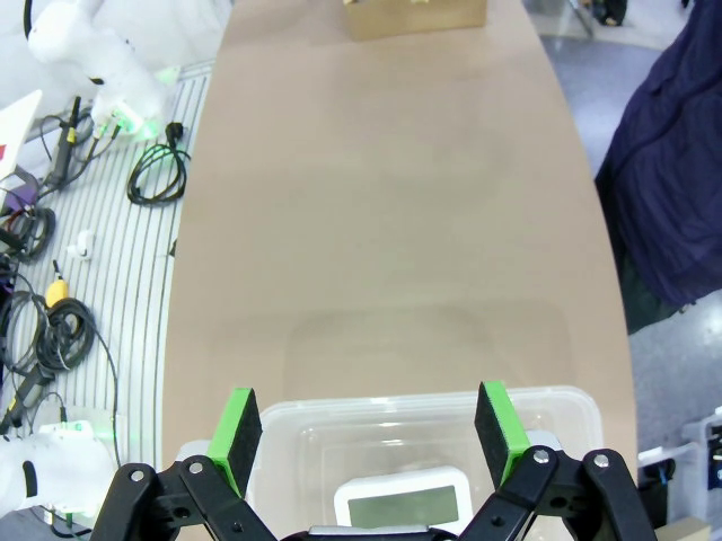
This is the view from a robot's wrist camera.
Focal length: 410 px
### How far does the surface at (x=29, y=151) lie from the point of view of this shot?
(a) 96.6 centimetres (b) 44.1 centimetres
a

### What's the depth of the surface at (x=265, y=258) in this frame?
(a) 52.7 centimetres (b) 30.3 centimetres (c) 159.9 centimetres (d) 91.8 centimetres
a

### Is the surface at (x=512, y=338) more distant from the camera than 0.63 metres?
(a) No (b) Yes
a

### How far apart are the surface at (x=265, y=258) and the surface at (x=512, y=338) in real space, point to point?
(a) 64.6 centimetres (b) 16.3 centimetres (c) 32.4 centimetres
c

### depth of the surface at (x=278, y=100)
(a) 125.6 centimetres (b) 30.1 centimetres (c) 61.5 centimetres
c

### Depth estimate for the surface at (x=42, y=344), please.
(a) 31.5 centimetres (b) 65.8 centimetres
b

